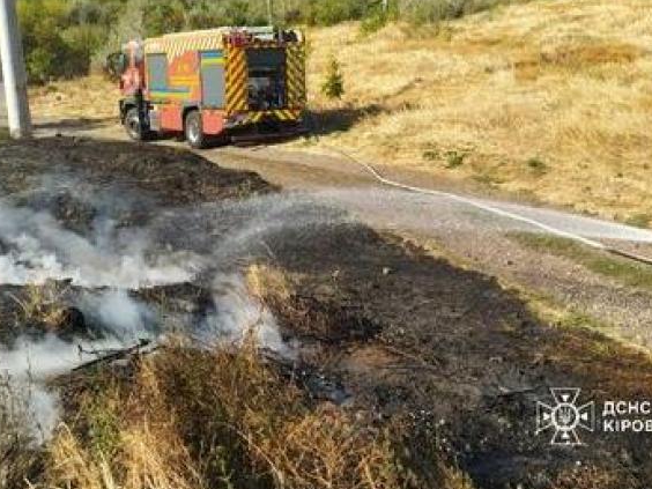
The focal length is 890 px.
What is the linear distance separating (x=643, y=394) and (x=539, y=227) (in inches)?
207

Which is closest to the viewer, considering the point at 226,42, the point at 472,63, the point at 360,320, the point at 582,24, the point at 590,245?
the point at 360,320

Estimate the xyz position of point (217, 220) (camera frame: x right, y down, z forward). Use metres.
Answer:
(-1.51, -0.34, 12.45)

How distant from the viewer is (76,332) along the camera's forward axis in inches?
289

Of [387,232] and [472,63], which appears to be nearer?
[387,232]

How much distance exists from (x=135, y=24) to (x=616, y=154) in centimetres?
3547

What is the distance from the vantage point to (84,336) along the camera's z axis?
7.30m

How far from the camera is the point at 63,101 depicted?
110 ft

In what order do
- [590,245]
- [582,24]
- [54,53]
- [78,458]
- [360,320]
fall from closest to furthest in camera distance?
[78,458] → [360,320] → [590,245] → [582,24] → [54,53]

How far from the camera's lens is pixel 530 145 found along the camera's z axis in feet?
55.8

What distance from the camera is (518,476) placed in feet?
17.6

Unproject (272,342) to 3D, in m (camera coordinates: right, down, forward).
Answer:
(-0.44, 0.81, 7.38)

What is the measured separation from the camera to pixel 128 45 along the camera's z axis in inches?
879

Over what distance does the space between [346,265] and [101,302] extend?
10.1 ft

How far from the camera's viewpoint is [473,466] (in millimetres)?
5489

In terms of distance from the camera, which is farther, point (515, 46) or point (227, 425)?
point (515, 46)

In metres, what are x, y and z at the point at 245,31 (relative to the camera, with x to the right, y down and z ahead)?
(-1.69, -4.47, 18.71)

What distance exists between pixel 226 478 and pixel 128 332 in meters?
3.17

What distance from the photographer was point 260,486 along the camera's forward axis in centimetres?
488

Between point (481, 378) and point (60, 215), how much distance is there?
297 inches

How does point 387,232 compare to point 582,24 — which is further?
point 582,24

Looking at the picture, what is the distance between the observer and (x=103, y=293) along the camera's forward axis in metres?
8.37

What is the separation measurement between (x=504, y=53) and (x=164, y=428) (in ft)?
85.6
